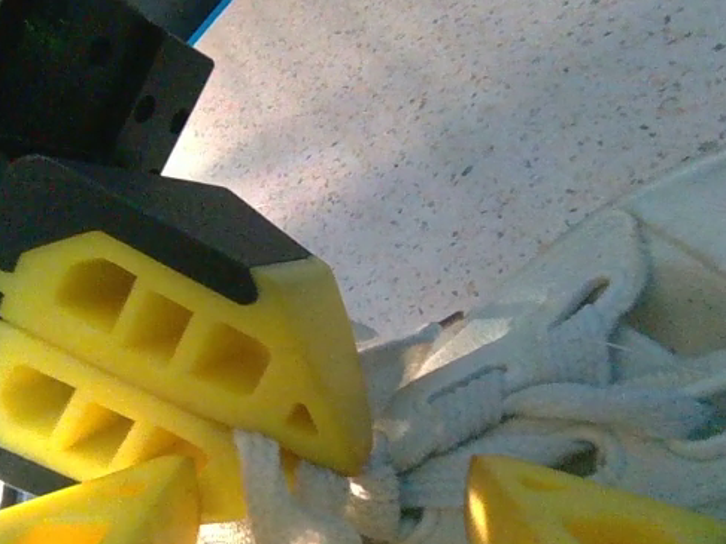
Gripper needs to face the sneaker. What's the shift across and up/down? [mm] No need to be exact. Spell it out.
fifty-seven millimetres right, six millimetres up
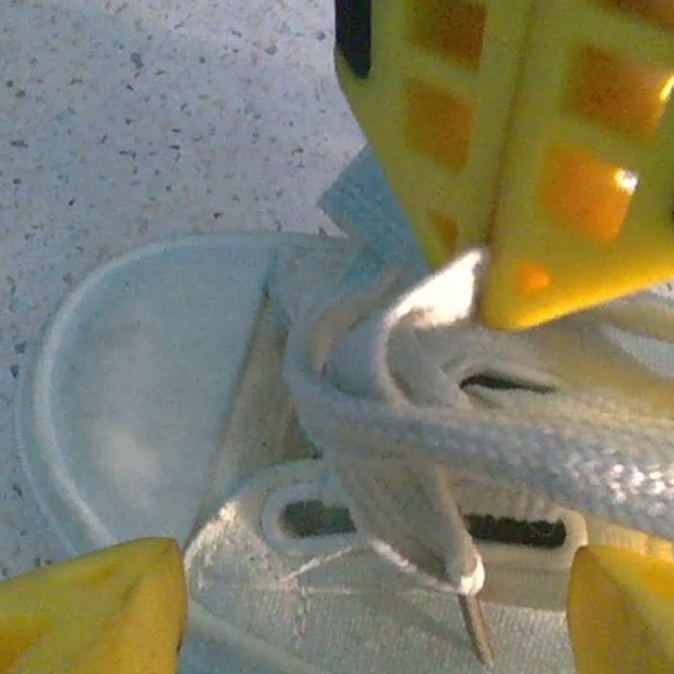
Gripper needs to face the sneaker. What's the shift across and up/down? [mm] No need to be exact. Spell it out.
zero millimetres right, fifteen millimetres up
